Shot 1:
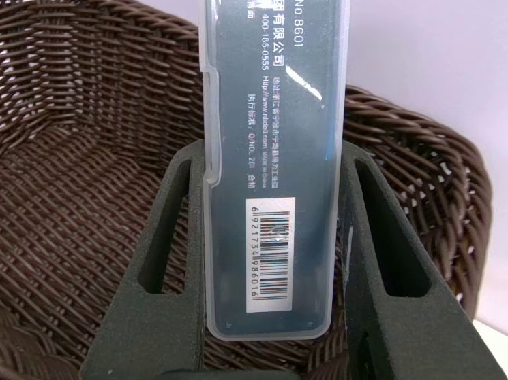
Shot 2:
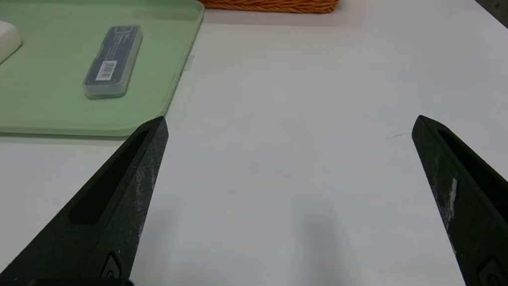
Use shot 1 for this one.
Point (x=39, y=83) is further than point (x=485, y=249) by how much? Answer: 13.2 centimeters
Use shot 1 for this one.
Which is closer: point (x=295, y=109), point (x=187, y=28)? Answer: point (x=295, y=109)
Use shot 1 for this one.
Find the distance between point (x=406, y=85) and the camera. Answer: 21.7 centimeters
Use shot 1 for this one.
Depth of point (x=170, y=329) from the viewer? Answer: 9.4 centimeters
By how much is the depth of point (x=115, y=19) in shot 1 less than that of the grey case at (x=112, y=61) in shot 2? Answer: 6.0 centimeters
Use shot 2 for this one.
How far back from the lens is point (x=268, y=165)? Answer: 24.7 centimeters
